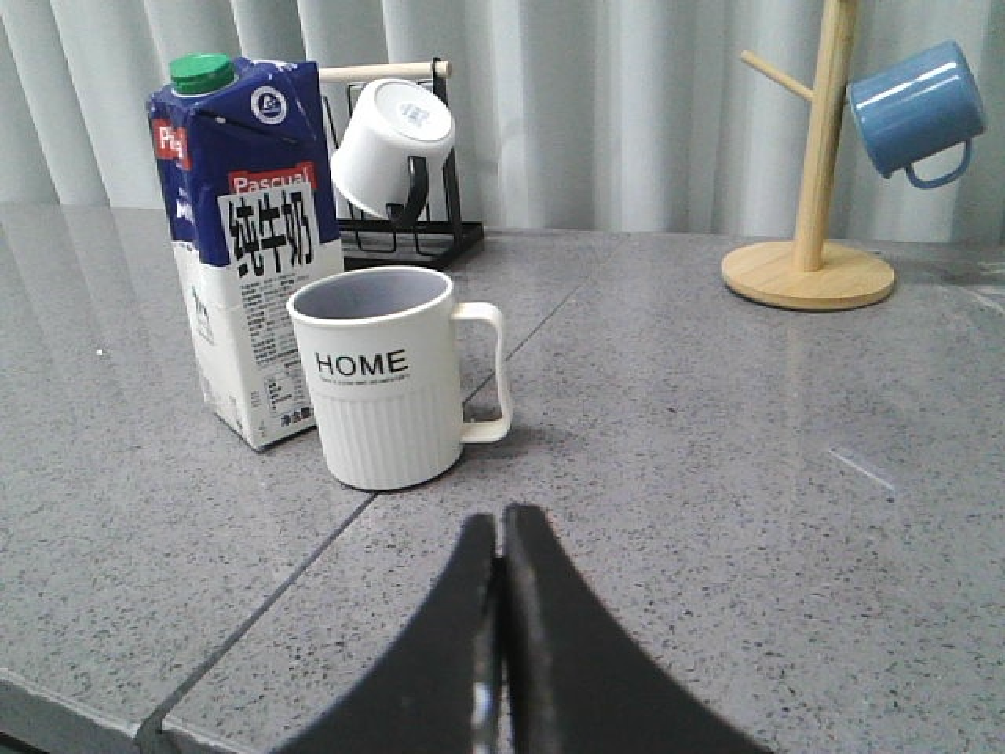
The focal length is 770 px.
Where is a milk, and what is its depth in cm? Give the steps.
Location: (248, 242)
Opposite edges: (230, 80), (282, 441)
Apparent span = √((282 - 230)² + (441 - 80)²) = 365 px
Actual span ≈ 19.5 cm
Depth = focal length · actual span / apparent span = 770 · 19.5 / 365 = 41.1 cm
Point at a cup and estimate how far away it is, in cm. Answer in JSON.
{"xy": [388, 379], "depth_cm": 36.8}
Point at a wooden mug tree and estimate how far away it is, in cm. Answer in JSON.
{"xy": [809, 267], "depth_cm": 60.6}
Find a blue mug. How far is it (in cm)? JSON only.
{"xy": [914, 107], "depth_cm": 52.5}
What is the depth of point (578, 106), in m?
0.765
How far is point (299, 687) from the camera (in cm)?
28.9
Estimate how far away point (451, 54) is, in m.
0.774
